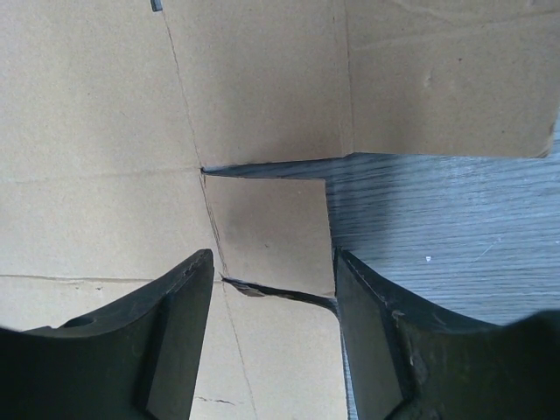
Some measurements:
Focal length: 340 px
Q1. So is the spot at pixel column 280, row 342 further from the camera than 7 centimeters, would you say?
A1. Yep.

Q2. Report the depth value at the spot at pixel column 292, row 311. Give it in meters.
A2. 0.169 meters.

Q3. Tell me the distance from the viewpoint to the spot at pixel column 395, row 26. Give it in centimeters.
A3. 10.8 centimeters.

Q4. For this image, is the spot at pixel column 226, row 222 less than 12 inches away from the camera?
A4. Yep.

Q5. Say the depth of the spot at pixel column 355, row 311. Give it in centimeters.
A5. 10.7 centimeters.

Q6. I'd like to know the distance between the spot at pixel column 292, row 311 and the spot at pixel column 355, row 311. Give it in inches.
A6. 2.6 inches.

